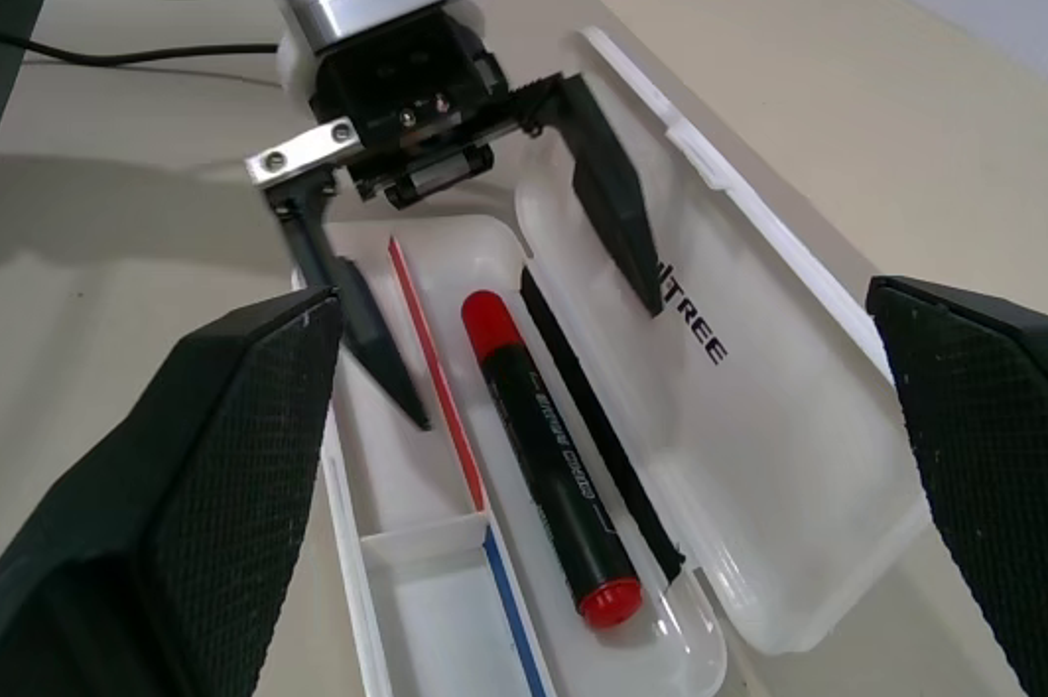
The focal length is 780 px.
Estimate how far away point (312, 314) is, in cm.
9.1
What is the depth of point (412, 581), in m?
0.213
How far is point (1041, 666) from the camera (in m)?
0.068
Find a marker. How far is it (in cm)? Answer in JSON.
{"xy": [603, 581], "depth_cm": 21.0}
